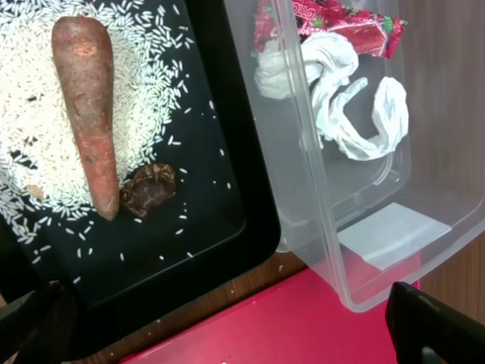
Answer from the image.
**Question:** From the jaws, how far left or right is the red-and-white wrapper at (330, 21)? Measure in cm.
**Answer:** 7.9 right

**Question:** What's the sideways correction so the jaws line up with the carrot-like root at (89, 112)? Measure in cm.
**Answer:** 8.2 left

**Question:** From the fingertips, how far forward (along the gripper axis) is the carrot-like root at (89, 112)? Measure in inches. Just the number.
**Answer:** 4.7

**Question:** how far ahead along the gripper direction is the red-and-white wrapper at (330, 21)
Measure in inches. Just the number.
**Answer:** 8.4

